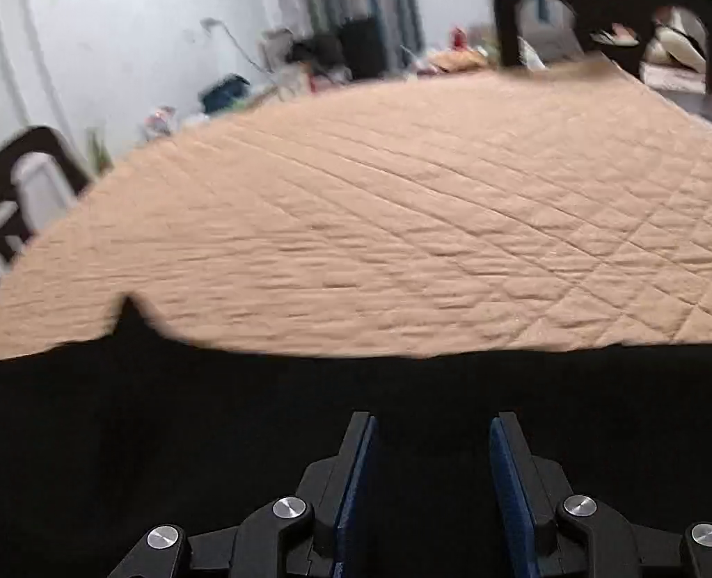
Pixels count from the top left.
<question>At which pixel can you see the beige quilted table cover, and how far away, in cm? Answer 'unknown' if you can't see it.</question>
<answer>x=469, y=211, 28.3 cm</answer>
